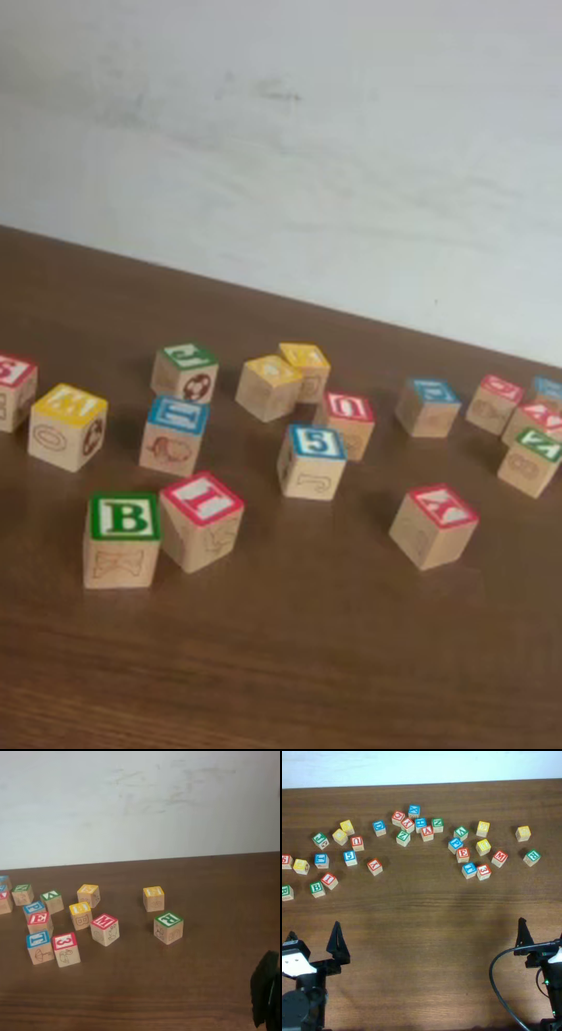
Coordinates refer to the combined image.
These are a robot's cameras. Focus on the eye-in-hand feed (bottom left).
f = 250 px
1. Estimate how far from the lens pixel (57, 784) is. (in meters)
0.527 m.
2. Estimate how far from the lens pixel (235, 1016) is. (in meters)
0.267 m.
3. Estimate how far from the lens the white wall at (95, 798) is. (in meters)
0.547 m.
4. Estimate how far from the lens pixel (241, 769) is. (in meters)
0.541 m.
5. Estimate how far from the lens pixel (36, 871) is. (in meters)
0.597 m.
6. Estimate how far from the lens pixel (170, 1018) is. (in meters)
0.265 m.
